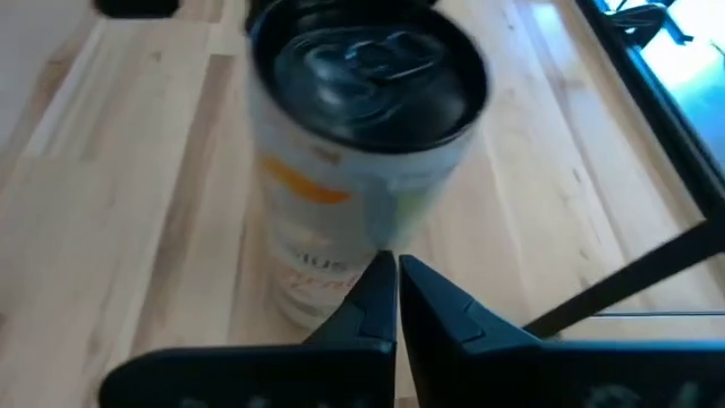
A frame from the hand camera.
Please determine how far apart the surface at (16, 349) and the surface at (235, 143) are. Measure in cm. 15.5 centimeters.
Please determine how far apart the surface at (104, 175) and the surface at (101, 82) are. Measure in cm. 8.1 centimeters.
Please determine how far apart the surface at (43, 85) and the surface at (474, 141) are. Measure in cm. 31.1 centimeters.
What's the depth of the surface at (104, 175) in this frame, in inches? 8.7 inches.
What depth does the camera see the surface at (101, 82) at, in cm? 25.6 centimeters.
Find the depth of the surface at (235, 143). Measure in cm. 25.2 centimeters.
